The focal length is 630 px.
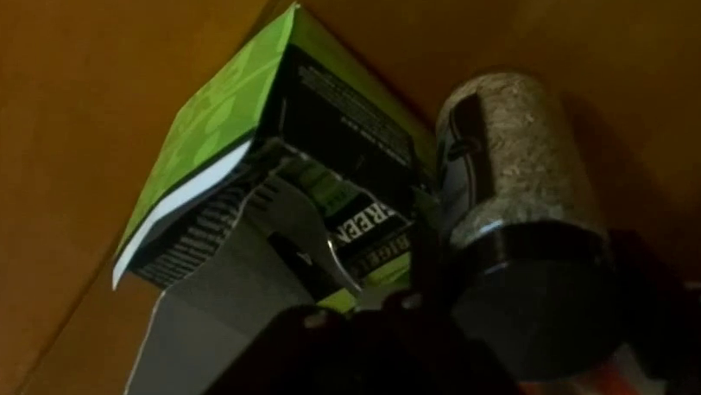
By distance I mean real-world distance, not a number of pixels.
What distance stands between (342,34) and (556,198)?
0.362 feet

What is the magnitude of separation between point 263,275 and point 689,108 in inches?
7.05

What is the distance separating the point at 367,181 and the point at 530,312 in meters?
0.060

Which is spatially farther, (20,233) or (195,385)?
(20,233)

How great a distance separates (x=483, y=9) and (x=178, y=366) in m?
0.153

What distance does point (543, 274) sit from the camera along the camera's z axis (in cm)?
13.9

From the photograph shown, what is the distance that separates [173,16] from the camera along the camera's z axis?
229 mm

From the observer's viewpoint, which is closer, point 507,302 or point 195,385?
point 507,302

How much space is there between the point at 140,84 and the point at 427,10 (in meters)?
0.112

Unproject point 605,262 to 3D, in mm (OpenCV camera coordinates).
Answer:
(60, 15, 143)

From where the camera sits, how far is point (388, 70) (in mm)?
238

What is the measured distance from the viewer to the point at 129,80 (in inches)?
9.71

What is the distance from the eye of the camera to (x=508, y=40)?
22.7 cm

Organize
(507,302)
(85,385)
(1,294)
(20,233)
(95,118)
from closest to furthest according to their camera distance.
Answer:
1. (507,302)
2. (95,118)
3. (20,233)
4. (1,294)
5. (85,385)

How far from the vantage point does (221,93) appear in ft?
0.676

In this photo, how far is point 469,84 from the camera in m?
0.208

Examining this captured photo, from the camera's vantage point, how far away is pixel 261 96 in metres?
0.172

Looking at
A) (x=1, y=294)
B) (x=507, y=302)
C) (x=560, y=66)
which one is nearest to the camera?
(x=507, y=302)

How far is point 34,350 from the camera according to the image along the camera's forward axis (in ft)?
1.176

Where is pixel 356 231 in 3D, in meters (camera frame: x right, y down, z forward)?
(0.003, 0.012, 0.221)

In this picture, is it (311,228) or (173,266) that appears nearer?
(173,266)

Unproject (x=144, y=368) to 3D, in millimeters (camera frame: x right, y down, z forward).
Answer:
(-56, 47, 182)

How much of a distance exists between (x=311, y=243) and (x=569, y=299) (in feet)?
0.362
